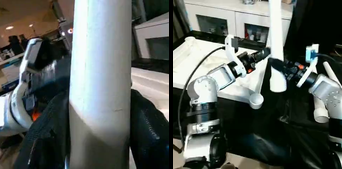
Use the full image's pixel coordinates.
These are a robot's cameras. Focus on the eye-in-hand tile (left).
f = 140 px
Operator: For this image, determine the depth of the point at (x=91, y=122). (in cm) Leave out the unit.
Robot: 7.5
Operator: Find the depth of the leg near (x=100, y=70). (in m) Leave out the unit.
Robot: 0.075
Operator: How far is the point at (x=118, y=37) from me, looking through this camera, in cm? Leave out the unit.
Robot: 7.6
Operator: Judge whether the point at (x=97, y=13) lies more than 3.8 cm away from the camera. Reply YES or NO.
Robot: YES
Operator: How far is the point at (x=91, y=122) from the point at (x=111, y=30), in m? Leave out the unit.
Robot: 0.051
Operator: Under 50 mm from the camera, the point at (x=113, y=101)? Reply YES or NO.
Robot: NO
